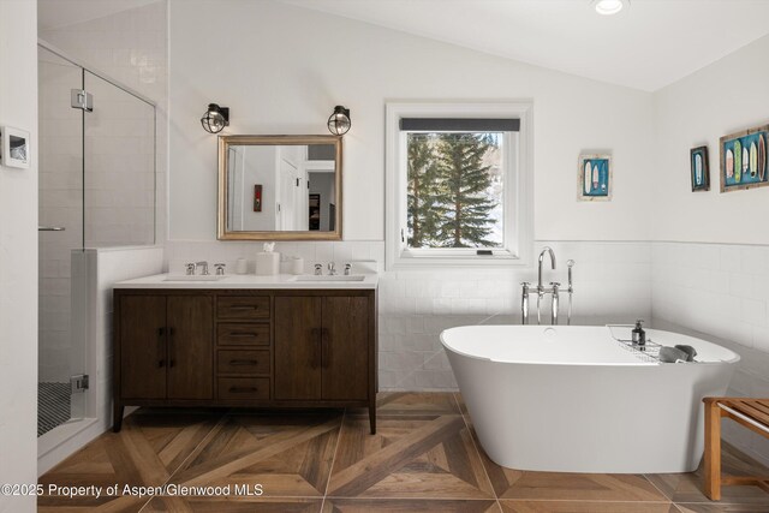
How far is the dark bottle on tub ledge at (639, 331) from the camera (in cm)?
298.0
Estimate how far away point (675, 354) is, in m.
2.676
